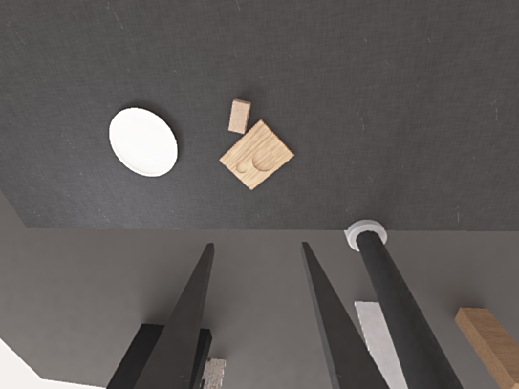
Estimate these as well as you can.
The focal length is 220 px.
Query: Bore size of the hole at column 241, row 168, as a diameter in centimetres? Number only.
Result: 2.7
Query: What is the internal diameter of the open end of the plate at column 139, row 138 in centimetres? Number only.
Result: 15.6
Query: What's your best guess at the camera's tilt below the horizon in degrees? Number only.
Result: 58
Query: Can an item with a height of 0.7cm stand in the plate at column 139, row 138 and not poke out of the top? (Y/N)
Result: Y
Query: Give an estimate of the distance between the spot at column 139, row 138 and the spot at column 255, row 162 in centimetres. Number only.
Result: 28.3
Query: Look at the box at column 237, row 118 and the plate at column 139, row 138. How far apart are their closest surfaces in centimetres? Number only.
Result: 13.1
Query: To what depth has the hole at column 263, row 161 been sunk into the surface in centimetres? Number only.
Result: 0.7
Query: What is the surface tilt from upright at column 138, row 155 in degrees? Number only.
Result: 88
